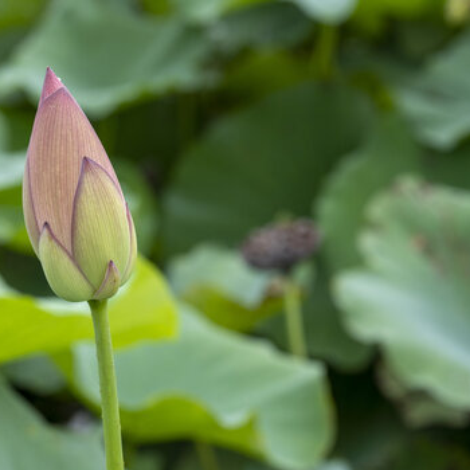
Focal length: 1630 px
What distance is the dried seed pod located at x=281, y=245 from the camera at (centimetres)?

~140.6 centimetres

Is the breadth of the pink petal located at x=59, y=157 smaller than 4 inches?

yes

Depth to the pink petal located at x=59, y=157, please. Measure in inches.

~32.5 inches

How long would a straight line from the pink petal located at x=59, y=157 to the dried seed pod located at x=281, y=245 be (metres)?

~0.610 metres

